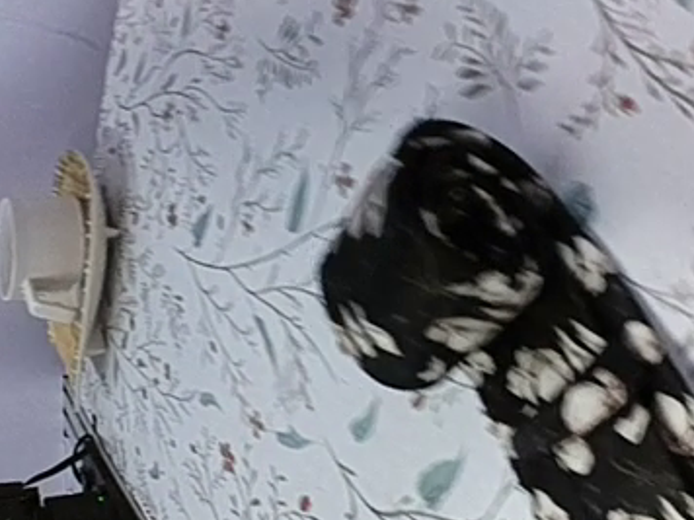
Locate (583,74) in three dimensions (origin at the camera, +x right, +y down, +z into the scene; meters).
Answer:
(0.069, -0.055, 0.182)

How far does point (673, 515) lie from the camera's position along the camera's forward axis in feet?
0.474

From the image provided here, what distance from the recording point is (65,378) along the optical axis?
0.727 meters

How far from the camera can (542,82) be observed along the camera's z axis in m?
0.195

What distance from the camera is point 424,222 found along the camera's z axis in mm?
164

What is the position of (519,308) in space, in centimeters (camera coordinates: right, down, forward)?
(4.6, 1.3, 17.3)

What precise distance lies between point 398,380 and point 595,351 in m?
0.058

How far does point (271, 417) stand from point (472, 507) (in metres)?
0.137

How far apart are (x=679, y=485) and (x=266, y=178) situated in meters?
0.244

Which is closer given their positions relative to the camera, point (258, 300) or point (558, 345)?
point (558, 345)

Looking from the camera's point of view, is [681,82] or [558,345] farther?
[558,345]

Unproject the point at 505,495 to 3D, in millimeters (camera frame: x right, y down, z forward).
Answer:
(51, 77, 204)

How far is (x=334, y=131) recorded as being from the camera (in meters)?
0.284

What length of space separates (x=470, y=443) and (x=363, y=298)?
0.072 meters

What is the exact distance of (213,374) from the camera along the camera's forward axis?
382 millimetres

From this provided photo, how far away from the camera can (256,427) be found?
0.339 meters

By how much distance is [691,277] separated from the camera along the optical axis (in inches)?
6.08

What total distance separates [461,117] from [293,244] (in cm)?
11.4

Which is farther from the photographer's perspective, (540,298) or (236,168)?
(236,168)

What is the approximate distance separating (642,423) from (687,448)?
0.045ft

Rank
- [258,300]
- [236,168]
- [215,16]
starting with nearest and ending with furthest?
1. [258,300]
2. [236,168]
3. [215,16]

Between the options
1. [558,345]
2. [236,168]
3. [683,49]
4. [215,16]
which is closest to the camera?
[683,49]

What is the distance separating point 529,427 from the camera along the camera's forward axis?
187 millimetres
